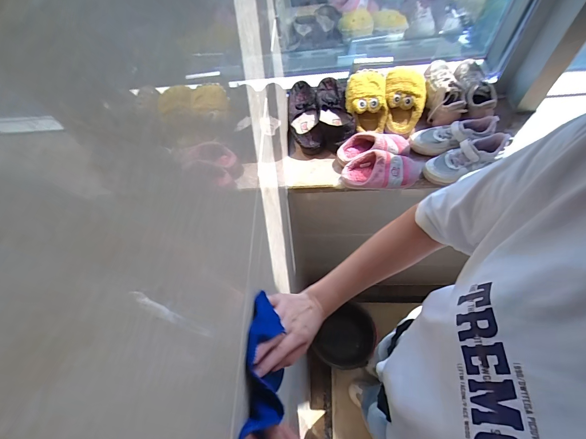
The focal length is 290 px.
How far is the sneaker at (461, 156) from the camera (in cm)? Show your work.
Edge pixels: (425, 178), (510, 135)
True size across the view ≈ 22.1 cm
Size in pixels = sqrt((510 - 425)^2 + (178 - 135)^2) = 95 px
Depth = focal length * true size / size in pixels = 290 * 22.1 / 95 = 67.5 cm
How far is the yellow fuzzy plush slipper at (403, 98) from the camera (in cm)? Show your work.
Edge pixels: (406, 67), (404, 137)
True size across the view ≈ 19.0 cm
Size in pixels = sqrt((406 - 404)^2 + (137 - 67)^2) = 70 px
Depth = focal length * true size / size in pixels = 290 * 19.0 / 70 = 78.7 cm
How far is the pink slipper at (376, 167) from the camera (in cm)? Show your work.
Edge pixels: (341, 171), (421, 171)
True size across the view ≈ 19.4 cm
Size in pixels = 421 - 341 = 80 px
Depth = focal length * true size / size in pixels = 290 * 19.4 / 80 = 70.3 cm
